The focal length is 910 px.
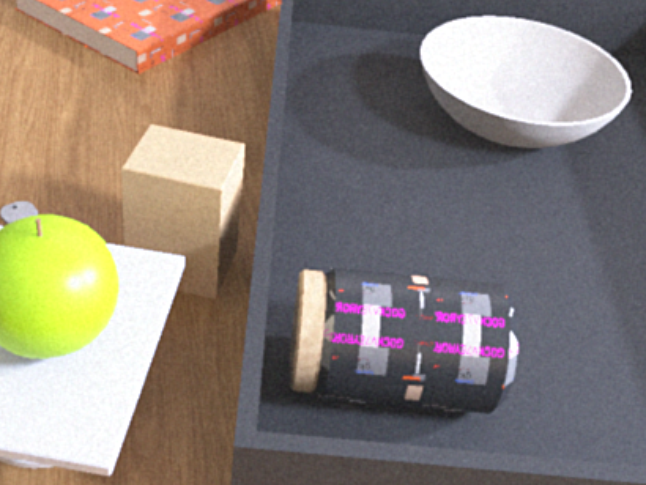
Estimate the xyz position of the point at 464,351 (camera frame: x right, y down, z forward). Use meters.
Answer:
(0.080, 0.062, 0.520)

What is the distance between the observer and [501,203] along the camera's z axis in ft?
2.435

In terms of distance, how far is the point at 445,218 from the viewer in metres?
0.720

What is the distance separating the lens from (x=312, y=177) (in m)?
0.740

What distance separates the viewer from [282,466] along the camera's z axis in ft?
1.489

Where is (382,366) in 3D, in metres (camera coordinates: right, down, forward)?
(0.033, 0.070, 0.519)

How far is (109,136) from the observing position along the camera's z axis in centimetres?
75.6

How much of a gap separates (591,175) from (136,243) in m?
0.401

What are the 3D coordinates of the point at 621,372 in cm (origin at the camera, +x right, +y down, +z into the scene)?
(19.9, 8.7, 61.4)

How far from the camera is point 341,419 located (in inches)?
21.87

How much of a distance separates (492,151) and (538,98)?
10.4cm

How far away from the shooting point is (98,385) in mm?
472

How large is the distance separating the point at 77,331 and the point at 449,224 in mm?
348

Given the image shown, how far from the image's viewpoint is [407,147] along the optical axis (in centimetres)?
78.9

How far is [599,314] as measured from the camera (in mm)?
656
